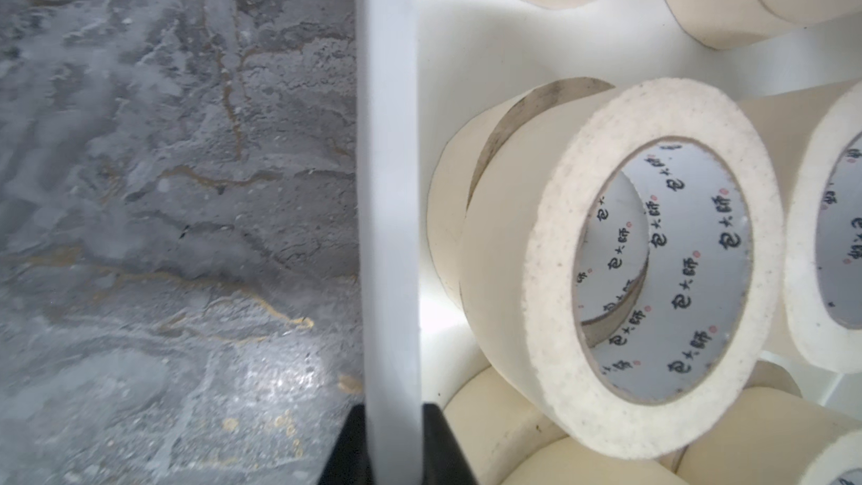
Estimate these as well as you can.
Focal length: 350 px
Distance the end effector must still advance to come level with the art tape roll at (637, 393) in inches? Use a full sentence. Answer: Ignoring sideways offset, the art tape roll at (637, 393) is ahead of the fingertips along the approach axis by 0.5 inches.
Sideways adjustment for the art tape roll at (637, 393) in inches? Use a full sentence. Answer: The lateral move that lines the hand up with the art tape roll at (637, 393) is 2.9 inches right.
